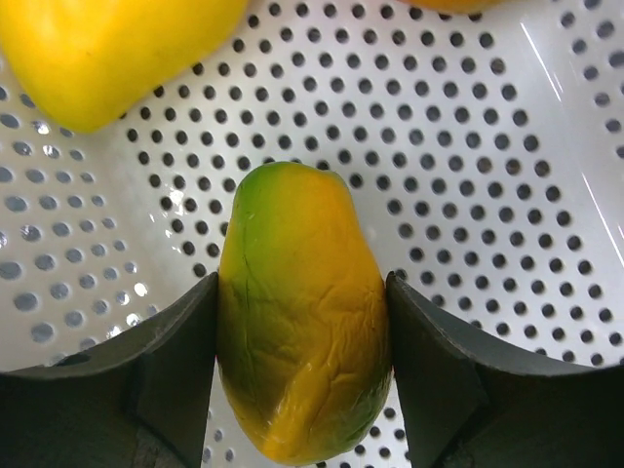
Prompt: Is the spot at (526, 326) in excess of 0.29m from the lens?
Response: No.

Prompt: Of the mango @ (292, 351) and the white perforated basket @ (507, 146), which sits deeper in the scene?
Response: Probably the white perforated basket.

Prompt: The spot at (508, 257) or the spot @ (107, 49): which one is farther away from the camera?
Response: That would be the spot at (508, 257).

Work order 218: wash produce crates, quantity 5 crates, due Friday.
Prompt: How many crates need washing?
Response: The work order calls for 5 crates.

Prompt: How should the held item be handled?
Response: Gently, without squeezing hard.

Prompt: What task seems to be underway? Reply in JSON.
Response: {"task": "gripping a piece of fruit in a basket"}

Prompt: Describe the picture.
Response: A gripper with two dark fingers holds a green and yellow mango-like fruit over a white perforated basket, with a yellow item and part of an orange one near the top edge.

